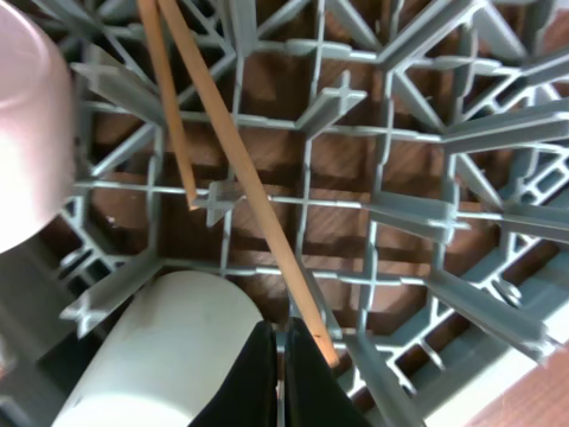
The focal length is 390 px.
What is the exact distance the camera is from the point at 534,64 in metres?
0.19

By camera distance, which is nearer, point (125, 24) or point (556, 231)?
point (556, 231)

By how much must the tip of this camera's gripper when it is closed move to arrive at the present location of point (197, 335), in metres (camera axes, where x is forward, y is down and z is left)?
(0.047, 0.011, 0.029)

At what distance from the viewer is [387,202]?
0.17m

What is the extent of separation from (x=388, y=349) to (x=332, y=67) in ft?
0.49

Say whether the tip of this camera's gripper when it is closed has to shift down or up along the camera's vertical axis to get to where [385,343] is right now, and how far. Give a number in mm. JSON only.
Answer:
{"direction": "down", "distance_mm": 36}

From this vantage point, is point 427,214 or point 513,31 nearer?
point 427,214

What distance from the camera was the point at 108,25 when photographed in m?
0.18

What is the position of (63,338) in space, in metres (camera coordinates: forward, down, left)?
(0.169, 0.056, 0.099)

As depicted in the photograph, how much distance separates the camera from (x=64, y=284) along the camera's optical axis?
0.625 feet

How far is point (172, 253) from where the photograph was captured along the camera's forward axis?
0.21 meters

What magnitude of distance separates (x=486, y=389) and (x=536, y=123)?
0.14m

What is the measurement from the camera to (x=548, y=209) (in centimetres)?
17.7

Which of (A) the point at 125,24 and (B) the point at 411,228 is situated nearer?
(B) the point at 411,228

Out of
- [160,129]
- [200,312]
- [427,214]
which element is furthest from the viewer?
[160,129]

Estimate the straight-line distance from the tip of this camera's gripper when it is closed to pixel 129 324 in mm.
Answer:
78

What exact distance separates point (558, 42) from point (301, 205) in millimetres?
162

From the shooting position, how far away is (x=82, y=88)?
0.591 ft

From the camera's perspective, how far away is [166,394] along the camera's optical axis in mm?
113

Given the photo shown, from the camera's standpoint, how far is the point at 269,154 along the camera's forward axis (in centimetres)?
20.7

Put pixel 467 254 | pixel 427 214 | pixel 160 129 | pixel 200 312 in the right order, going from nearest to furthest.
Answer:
pixel 427 214
pixel 200 312
pixel 160 129
pixel 467 254

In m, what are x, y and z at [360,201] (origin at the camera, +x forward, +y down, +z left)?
(0.196, -0.006, -0.039)

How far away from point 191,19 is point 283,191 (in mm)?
98

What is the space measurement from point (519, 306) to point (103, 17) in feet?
0.85

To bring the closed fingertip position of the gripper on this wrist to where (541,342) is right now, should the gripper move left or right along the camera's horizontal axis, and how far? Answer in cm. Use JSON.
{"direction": "right", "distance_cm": 8.6}

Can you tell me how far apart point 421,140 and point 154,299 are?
150 millimetres

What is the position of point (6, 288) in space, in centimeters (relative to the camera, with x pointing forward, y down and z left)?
(16.1, 3.2, 12.0)
